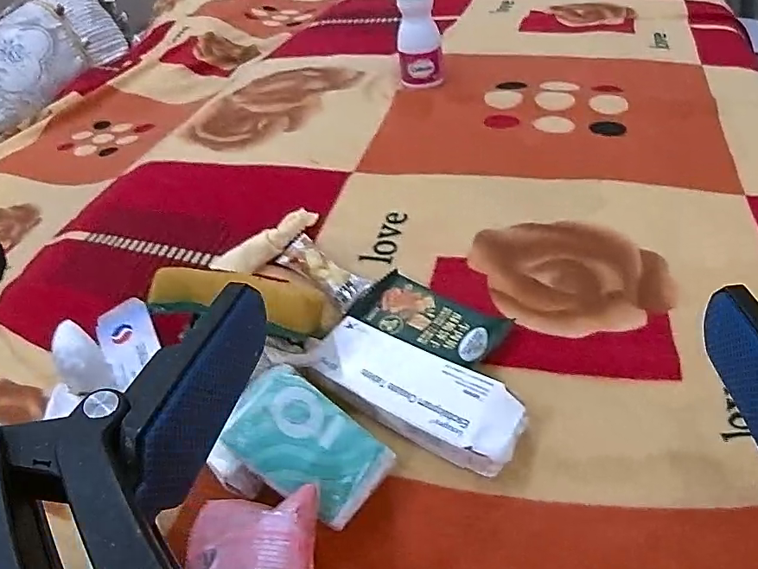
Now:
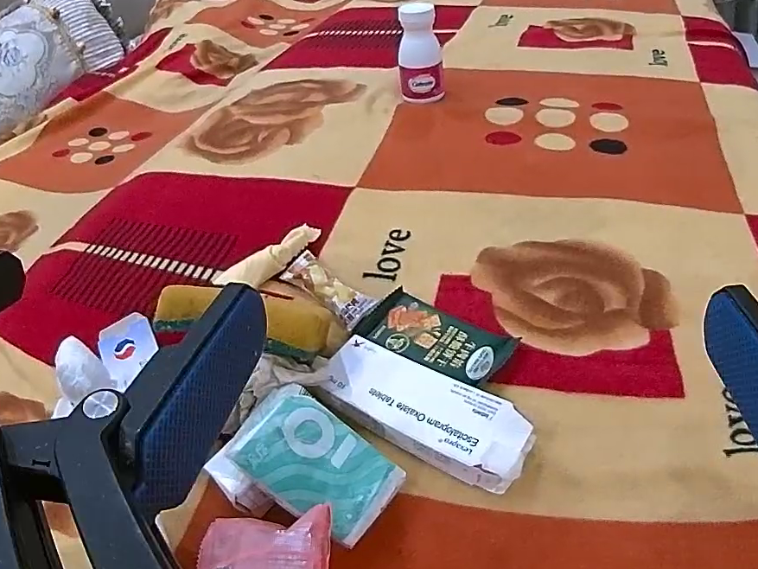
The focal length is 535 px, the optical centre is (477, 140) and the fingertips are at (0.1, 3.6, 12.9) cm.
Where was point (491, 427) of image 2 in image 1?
[482, 409]
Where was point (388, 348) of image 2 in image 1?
[381, 329]
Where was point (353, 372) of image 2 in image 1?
[345, 353]
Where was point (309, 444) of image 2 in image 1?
[297, 424]
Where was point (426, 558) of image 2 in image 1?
[416, 541]
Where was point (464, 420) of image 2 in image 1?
[455, 401]
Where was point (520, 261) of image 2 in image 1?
[516, 243]
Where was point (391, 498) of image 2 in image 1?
[380, 480]
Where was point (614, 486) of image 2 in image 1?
[608, 470]
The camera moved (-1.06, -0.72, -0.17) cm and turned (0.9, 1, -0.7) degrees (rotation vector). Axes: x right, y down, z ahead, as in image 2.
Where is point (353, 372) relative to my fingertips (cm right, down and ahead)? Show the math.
Same point in image 1: (345, 353)
Lens distortion: large, but it has little effect on this depth
Without the rotation = (345, 353) rotated by (-0.9, -1, 0.7) degrees = (331, 362)
Disparity in x = 331 - 353 = -22 px
Pixels from centre = 331 - 477 = -146 px
Depth = (focal length · move right - pixels from centre · move ahead) / disparity = (535 · (-1.06) - (-146) · (-0.17)) / (-22) = (-567.1 - 24.82) / (-22) = -591.92 / (-22) = 26.9 cm
Right of the camera ≈ -6.8 cm
Down from the camera ≈ 12.7 cm
Offset = (right, down, depth) - fingertips = (-6.8, 12.7, 26.9) - (0.1, 3.6, 12.9) = (-6.9, 9.1, 14.0) cm
Between the fingers? no
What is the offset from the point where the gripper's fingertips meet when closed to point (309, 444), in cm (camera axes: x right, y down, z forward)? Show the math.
Same point in image 1: (297, 424)
Lens distortion: large, but it has little effect on this depth
Without the rotation = (297, 424) rotated by (-0.9, -1, 0.7) degrees = (281, 434)
Disparity in x = 281 - 309 = -28 px
Pixels from centre = 281 - 477 = -196 px
Depth = (focal length · move right - pixels from centre · move ahead) / disparity = (535 · (-1.06) - (-196) · (-0.17)) / (-28) = (-567.1 - 33.32) / (-28) = -600.42 / (-28) = 21.4 cm
Right of the camera ≈ -7.9 cm
Down from the camera ≈ 14.3 cm
Offset = (right, down, depth) - fingertips = (-7.9, 14.3, 21.4) - (0.1, 3.6, 12.9) = (-8.0, 10.7, 8.5) cm
Between the fingers? no
